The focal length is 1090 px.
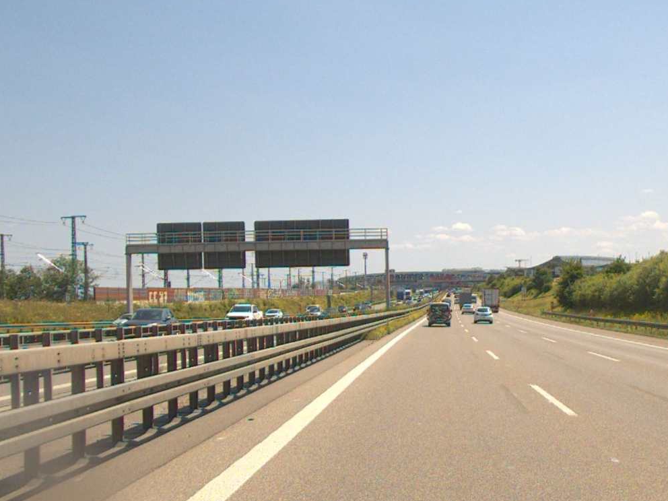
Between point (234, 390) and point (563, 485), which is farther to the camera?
point (234, 390)

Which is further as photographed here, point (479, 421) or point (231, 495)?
point (479, 421)

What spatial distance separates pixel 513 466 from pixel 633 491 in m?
1.71

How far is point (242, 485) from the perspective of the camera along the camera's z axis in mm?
9469

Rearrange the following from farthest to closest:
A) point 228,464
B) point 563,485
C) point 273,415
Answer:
point 273,415, point 228,464, point 563,485

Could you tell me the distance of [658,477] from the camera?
381 inches

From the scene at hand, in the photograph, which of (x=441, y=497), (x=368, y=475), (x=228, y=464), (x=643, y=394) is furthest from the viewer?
(x=643, y=394)

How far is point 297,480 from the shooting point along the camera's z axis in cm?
980

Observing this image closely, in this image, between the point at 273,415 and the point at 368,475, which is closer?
the point at 368,475

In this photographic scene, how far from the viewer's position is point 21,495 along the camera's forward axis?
30.2 feet

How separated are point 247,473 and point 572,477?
302 centimetres

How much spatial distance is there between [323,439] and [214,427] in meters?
1.94

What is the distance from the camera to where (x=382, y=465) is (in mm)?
10639

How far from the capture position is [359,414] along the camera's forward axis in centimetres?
1596

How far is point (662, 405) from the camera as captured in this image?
17.1 meters

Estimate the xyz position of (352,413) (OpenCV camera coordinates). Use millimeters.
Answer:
(269, 2293, 15977)

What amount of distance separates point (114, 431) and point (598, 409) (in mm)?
7890

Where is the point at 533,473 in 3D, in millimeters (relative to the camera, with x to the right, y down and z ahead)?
(1873, 1999, 10052)

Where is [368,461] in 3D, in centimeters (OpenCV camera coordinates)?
(35, 206, 1107)

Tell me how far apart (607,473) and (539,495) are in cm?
143

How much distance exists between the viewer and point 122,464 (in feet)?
36.0

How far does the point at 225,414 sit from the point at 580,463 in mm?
6675

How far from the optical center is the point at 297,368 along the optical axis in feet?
92.0
